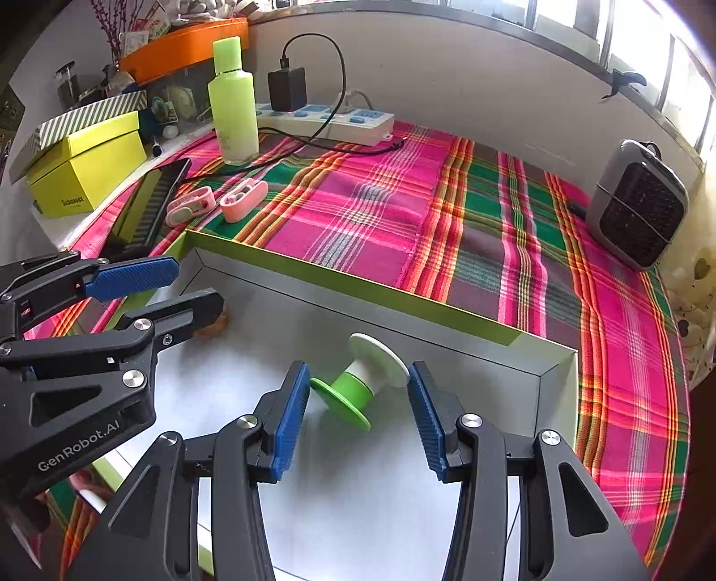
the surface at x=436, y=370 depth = 0.137 m
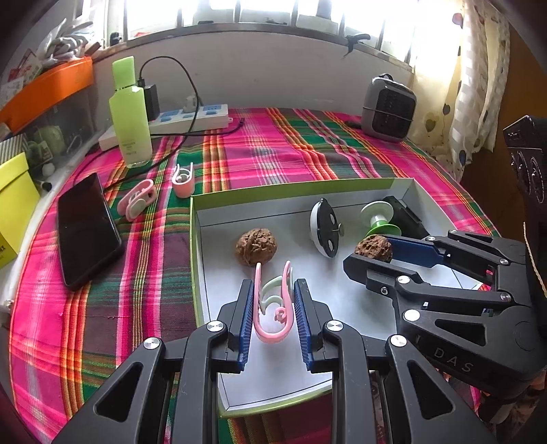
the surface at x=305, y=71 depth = 0.425 m
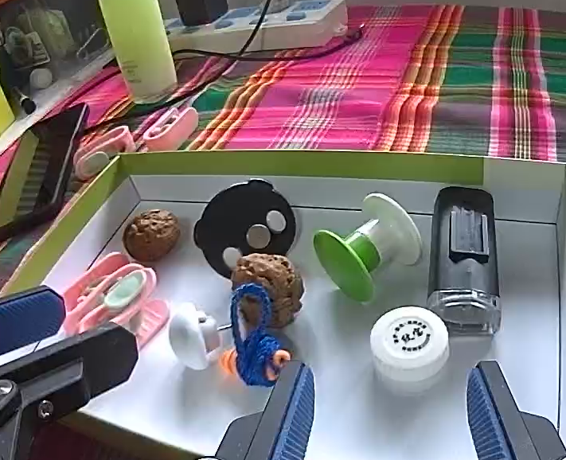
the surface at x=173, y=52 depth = 0.485 m
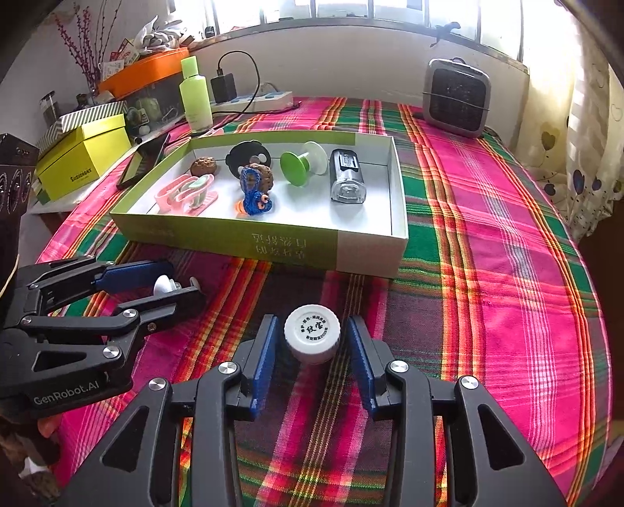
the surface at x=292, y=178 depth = 0.205 m
